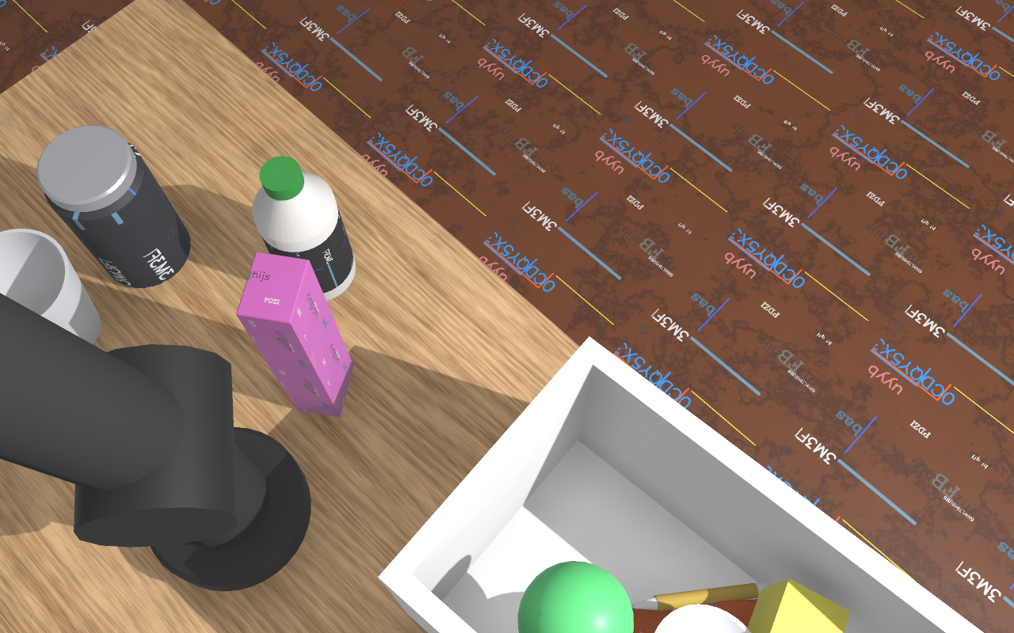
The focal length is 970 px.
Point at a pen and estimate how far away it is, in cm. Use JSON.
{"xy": [702, 596], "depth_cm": 64.9}
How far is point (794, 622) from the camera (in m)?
0.604
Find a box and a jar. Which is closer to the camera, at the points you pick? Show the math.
Box: pixel (296, 332), depth ≈ 63.1 cm
Jar: pixel (113, 205), depth ≈ 72.6 cm
Comparison: 63.1 < 72.6
Closer to the camera: box
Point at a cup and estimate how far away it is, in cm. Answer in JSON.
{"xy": [43, 282], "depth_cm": 80.8}
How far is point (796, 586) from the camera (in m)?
0.614
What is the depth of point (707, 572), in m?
0.733
